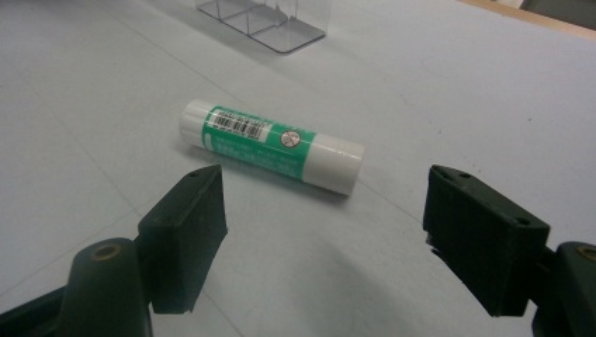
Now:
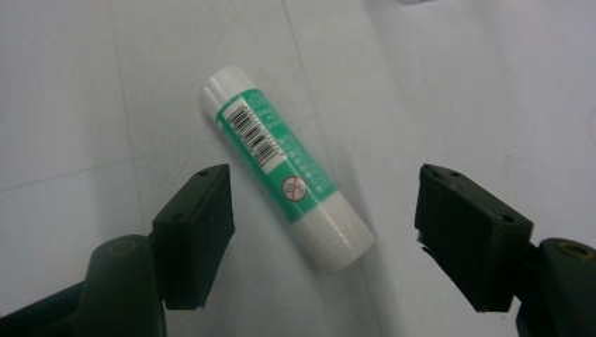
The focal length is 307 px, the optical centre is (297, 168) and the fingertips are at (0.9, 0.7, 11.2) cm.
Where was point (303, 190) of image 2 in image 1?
[297, 136]
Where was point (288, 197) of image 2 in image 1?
[289, 145]
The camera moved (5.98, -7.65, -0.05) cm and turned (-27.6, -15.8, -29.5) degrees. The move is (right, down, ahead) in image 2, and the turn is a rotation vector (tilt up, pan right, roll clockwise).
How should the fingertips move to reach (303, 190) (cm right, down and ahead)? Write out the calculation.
Same point in image 1: (297, 136)
Lens distortion: small
Without the rotation = (297, 136) rotated by (27.6, 15.8, 29.5) degrees = (454, -4)
Parallax in y = -4 - 190 = -194 px
Pixels from centre = -4 - 168 = -172 px
Depth = (focal length · move down - pixels from centre · move ahead) / parallax = (307 · (-7.65) - (-172) · (-0.05)) / (-194) = (-2348.55 - 8.6) / (-194) = -2357.15 / (-194) = 12.2 cm
Right of the camera = (x - centre x) · depth / focal length = (303 - 297) · 12.2 / 307 = 0.2 cm
Down from the camera = (y - centre y) · depth / focal length = (190 - 168) · 12.2 / 307 = 0.9 cm
From the fingertips = (right, down, depth) - fingertips = (0.2, 0.9, 12.2) - (0.9, 0.7, 11.2) = (-0.7, 0.2, 1.0) cm
Between the fingers? maybe
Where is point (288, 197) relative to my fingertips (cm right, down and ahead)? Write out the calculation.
Same point in image 1: (289, 145)
Lens distortion: small
Without the rotation = (289, 145) rotated by (27.6, 15.8, 29.5) degrees = (438, 3)
Parallax in y = 3 - 197 = -194 px
Pixels from centre = 3 - 168 = -165 px
Depth = (focal length · move down - pixels from centre · move ahead) / parallax = (307 · (-7.65) - (-165) · (-0.05)) / (-194) = (-2348.55 - 8.25) / (-194) = -2356.8 / (-194) = 12.1 cm
Right of the camera = (x - centre x) · depth / focal length = (288 - 297) · 12.1 / 307 = -0.4 cm
Down from the camera = (y - centre y) · depth / focal length = (197 - 168) · 12.1 / 307 = 1.1 cm
From the fingertips = (right, down, depth) - fingertips = (-0.4, 1.1, 12.1) - (0.9, 0.7, 11.2) = (-1.3, 0.4, 0.9) cm
Between the fingers? maybe
